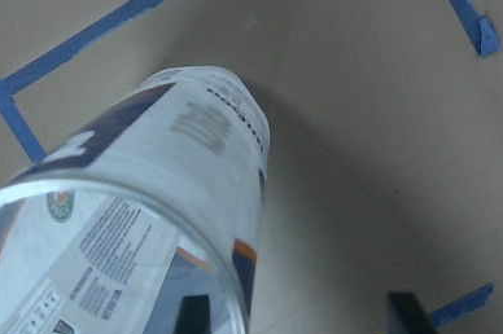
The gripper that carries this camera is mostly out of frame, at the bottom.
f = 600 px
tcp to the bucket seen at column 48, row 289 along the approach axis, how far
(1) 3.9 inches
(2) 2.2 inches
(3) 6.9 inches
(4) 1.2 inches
4
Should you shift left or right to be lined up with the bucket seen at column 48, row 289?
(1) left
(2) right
1
